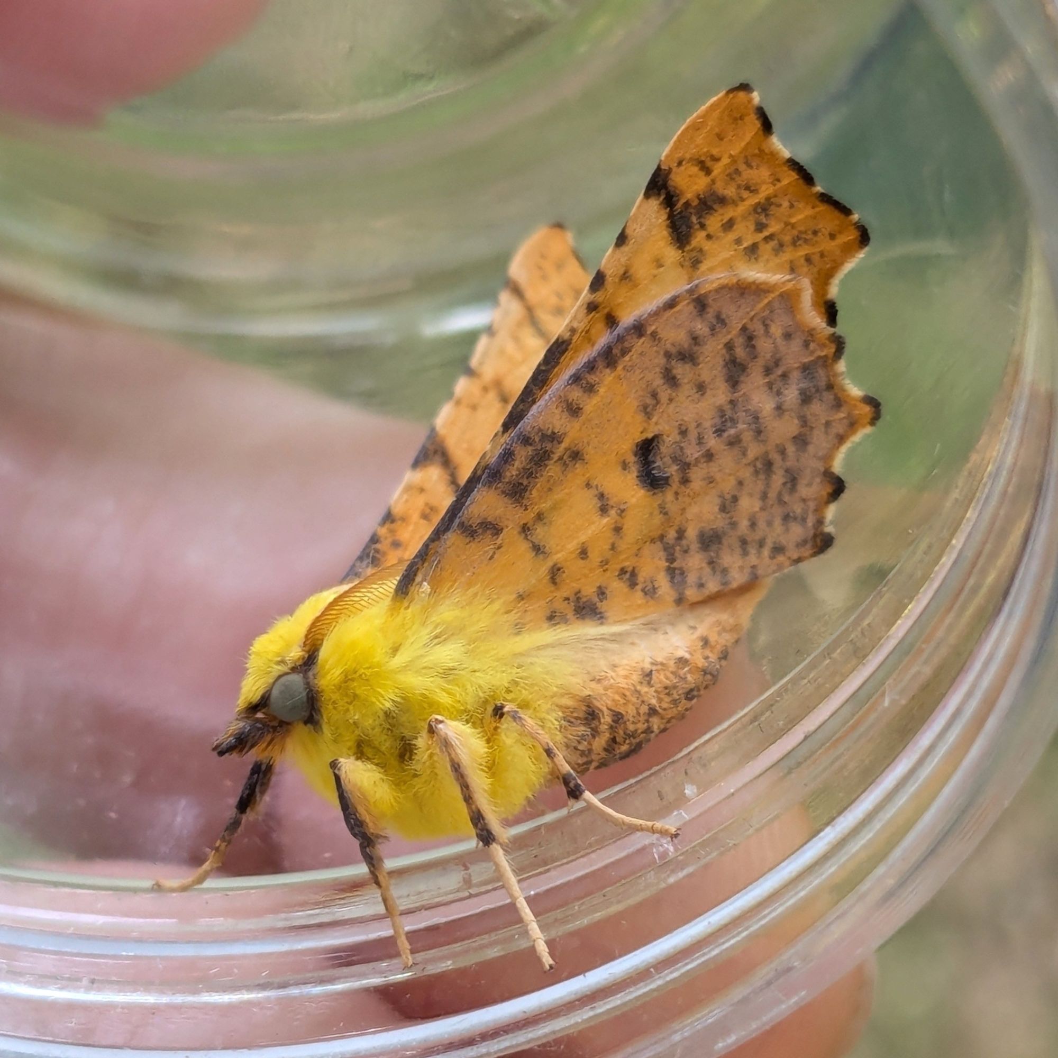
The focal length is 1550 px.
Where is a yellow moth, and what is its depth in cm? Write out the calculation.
Location: (577, 516)
Opposite edges: (190, 884), (812, 180)
Size in pixels = sqrt((812 - 190)**2 + (884 - 180)**2) = 939 px
True size ~ 2.8 cm
Distance from the camera = focal length * true size / size in pixels = 1550 * 2.8 / 939 = 4.6 cm
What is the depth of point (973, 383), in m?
0.05
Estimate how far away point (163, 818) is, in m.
0.06
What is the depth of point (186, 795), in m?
0.06
